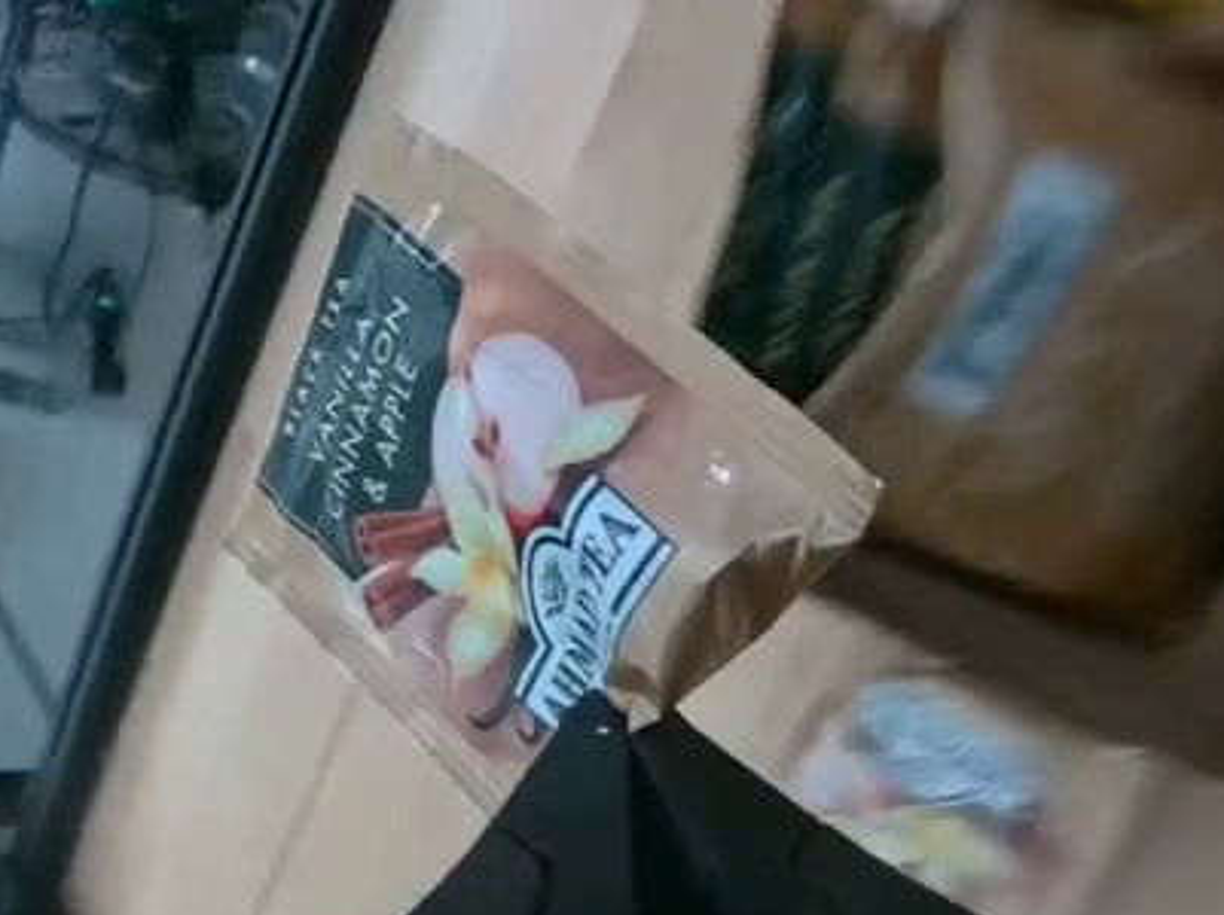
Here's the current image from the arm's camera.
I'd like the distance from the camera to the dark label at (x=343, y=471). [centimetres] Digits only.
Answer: 12.9
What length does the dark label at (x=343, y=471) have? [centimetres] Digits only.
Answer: 4.1
